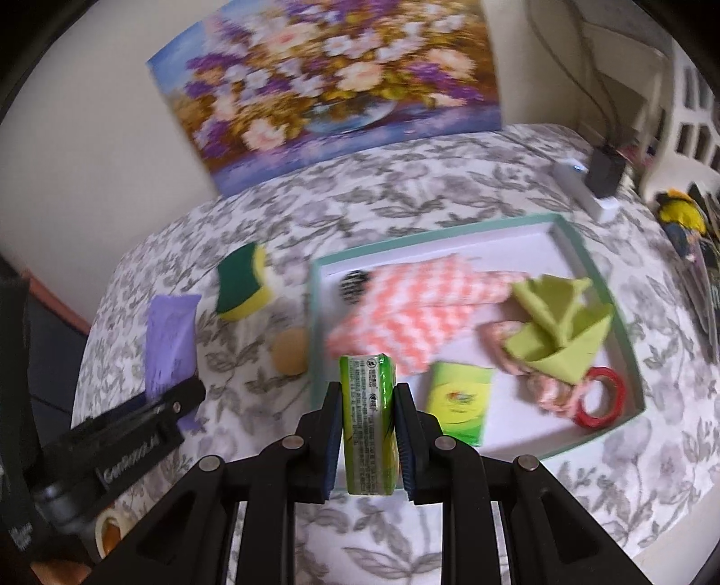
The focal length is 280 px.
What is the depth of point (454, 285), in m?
0.20
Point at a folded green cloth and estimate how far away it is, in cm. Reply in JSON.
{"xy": [558, 324], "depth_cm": 17.5}
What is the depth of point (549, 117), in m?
0.39
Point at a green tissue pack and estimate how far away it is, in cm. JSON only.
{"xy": [369, 423], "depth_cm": 10.6}
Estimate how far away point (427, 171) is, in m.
0.37
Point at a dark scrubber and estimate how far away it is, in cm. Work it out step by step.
Pixel: (355, 283)
Edges: (345, 302), (360, 269)
Apparent span = sqrt((360 - 345)^2 + (302 - 269)^2) = 36 px
Real span: about 3.3 cm
Depth = focal length * real span / apparent span = 280 * 3.3 / 36 = 25.7 cm
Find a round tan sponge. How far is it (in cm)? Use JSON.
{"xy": [290, 351], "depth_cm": 26.8}
